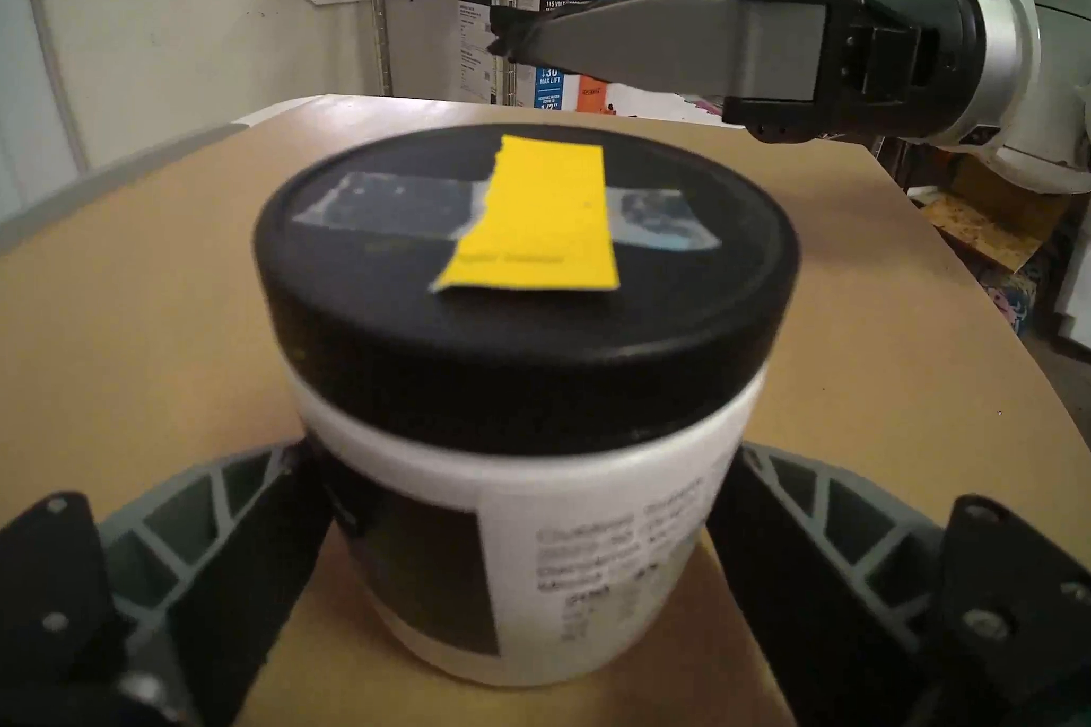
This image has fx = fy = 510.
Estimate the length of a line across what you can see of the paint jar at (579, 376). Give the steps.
Physical size ≈ 6.0 cm
Edges: (323, 455), (782, 314)
Apparent size = √((782 - 323)² + (455 - 314)²) = 480 px
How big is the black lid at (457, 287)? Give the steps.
Physical size ≈ 6.2 cm
Edges: (263, 285), (790, 293)
Apparent size = √((790 - 263)² + (293 - 285)²) = 527 px
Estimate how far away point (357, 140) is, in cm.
34.1
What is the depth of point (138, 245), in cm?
21.6
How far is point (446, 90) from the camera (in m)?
1.030
